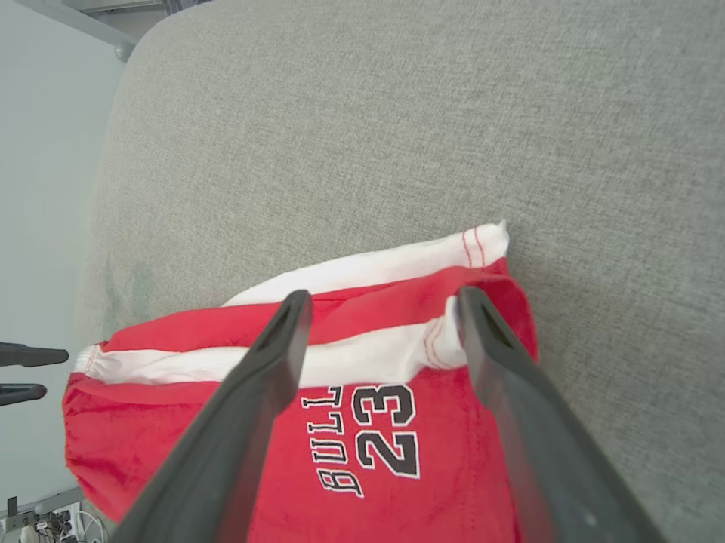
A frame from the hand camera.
Q: Which one's further back, the surface at (711,231) or the surface at (237,256)?
A: The surface at (237,256), by depth.
Q: How far back from the lens is the surface at (347,417)? Measure in cm.
A: The camera is 17 cm from the surface at (347,417).
Q: Of the surface at (387,193) and the surface at (522,234), which sits deeper in the scene?
A: I think the surface at (387,193).
Q: Given 5.5 cm, is the surface at (620,155) nearer the camera than that?
A: Nope
Q: What is the depth value of the surface at (171,70)? Measure in cm.
A: It's 35 cm away.
Q: What's the spatial distance between the surface at (620,155) and the surface at (711,231)? Measure in cm.
A: Approximately 4 cm.
